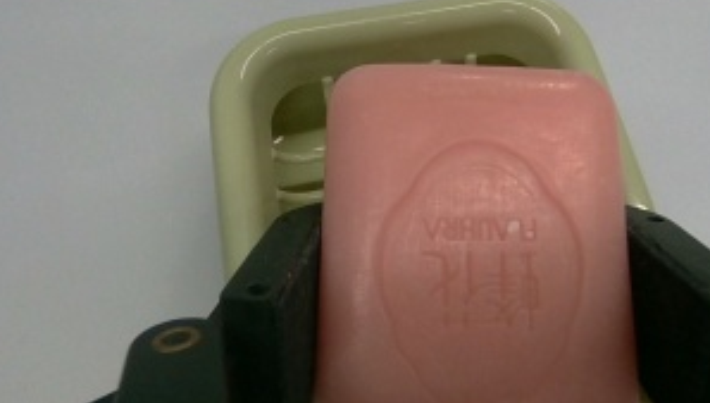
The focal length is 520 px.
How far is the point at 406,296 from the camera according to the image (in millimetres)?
71

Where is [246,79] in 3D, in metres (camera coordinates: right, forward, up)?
(-0.023, 0.113, 0.026)

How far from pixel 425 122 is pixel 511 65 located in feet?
0.195

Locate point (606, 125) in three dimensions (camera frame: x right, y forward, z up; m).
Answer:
(0.039, 0.076, 0.012)

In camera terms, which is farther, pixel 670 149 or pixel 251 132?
pixel 670 149

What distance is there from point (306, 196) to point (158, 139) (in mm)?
50

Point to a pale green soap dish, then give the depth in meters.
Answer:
(246, 82), 0.113 meters

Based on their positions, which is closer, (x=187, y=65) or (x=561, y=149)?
(x=561, y=149)

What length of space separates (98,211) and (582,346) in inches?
4.76

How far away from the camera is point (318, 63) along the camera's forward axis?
0.392 ft

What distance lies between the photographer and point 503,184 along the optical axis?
0.240 ft

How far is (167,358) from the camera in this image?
0.209ft

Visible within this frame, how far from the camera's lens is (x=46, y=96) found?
0.493 feet

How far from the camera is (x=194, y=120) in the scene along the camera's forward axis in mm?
146

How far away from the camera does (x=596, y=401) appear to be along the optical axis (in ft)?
0.219

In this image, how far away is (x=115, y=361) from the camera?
127mm

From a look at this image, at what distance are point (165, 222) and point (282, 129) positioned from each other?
39 millimetres

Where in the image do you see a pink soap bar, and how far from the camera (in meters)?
(475, 153), 0.075 meters

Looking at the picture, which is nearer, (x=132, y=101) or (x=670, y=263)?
(x=670, y=263)
